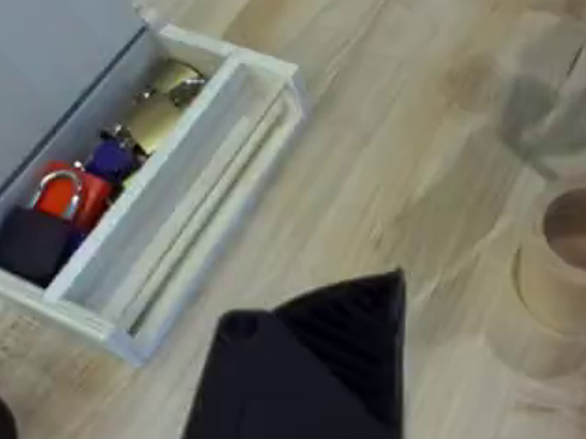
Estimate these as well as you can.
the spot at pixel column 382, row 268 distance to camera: 36.3 centimetres
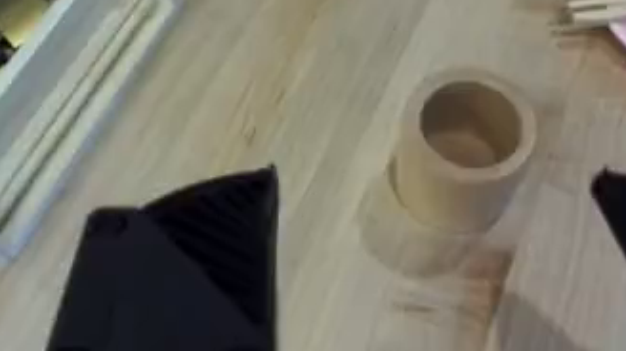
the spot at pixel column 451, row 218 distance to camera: 33.3 centimetres
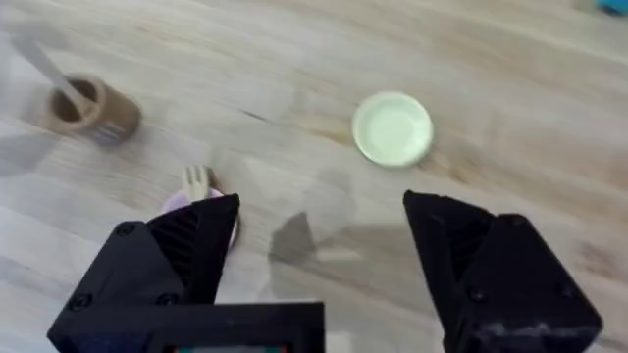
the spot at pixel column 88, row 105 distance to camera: 36.4 centimetres
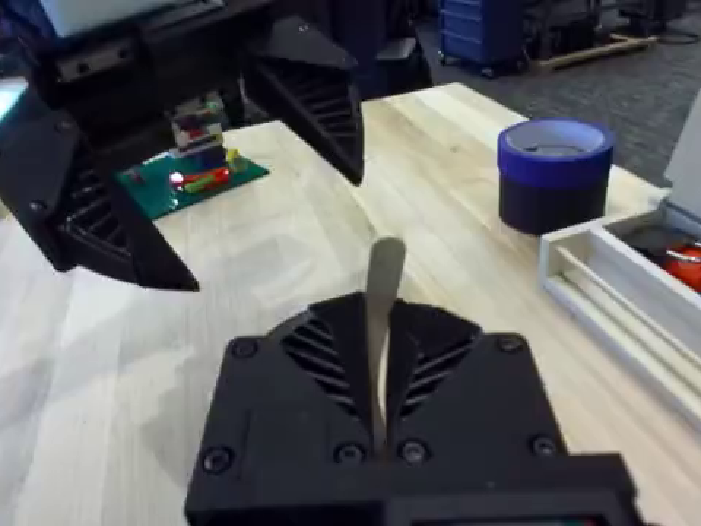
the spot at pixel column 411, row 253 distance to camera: 46.4 centimetres
